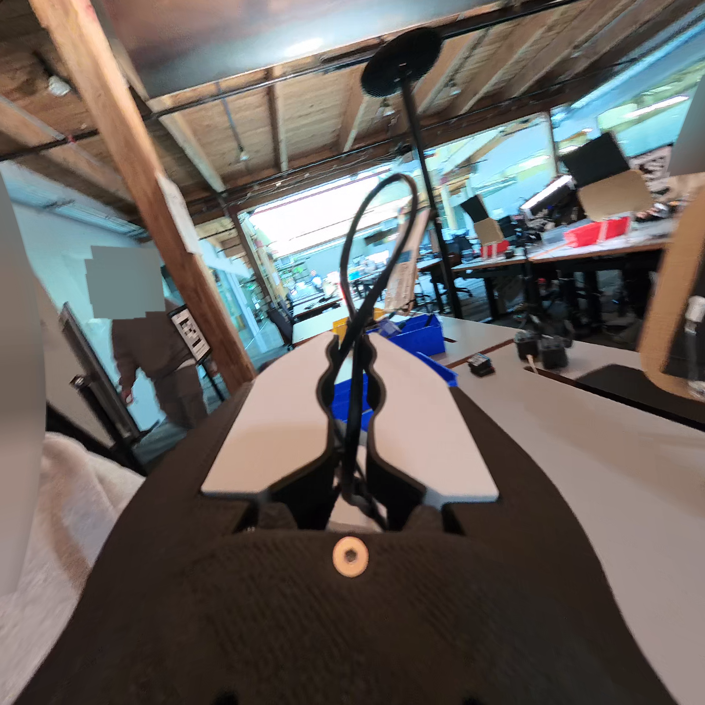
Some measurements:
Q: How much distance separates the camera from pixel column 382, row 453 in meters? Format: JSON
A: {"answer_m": 0.07}
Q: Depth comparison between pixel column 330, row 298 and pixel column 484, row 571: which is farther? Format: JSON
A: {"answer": "pixel column 330, row 298"}
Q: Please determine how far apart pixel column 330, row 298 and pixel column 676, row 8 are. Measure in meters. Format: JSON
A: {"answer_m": 7.21}
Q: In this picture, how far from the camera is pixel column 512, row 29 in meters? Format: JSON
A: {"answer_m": 4.23}
